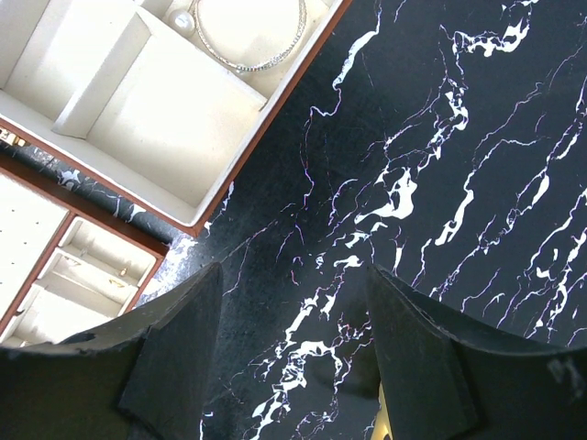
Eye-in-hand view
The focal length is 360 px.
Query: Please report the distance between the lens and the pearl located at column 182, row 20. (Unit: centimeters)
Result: About 21.1cm.
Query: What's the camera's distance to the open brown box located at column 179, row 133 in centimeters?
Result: About 23.4cm.
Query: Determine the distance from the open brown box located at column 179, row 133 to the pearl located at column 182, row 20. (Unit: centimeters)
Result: About 6.6cm.
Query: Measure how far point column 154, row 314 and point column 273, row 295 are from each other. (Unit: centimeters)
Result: About 19.0cm.
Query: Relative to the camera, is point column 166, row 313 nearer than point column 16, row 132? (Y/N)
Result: Y.
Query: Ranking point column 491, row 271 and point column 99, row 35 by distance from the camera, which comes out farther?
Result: Point column 491, row 271.
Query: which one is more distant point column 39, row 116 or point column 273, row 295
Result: Point column 273, row 295.
